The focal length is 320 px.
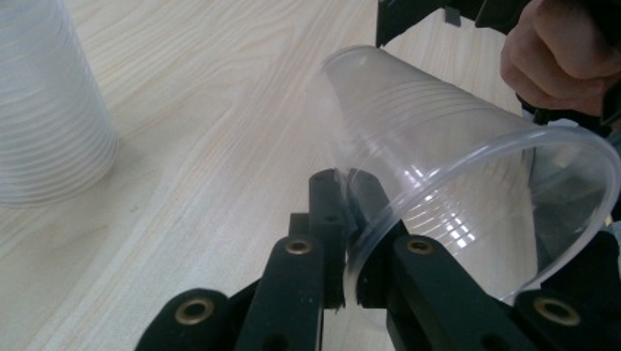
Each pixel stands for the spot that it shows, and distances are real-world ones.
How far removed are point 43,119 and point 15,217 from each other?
0.192ft

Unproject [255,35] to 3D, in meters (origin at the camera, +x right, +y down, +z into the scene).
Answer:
(-0.050, -0.127, 0.287)

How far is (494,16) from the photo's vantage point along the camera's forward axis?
15.7cm

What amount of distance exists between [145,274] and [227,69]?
0.165m

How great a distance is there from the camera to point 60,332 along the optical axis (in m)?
0.131

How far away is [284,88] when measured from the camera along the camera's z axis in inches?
9.94

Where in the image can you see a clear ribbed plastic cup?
[454, 183]

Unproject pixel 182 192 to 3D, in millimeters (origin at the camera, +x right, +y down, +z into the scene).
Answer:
(-73, 9, 180)

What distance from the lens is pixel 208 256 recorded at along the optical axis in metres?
0.163

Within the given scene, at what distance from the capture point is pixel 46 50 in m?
0.120

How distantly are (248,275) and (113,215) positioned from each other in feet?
0.252

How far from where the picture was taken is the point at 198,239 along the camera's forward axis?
0.167m

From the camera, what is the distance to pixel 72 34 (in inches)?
5.23

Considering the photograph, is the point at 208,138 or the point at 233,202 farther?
the point at 208,138

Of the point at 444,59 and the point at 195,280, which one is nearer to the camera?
the point at 195,280

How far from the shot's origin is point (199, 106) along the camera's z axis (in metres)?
0.222

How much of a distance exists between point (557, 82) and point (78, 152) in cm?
23.6

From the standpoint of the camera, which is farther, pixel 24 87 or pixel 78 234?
pixel 78 234
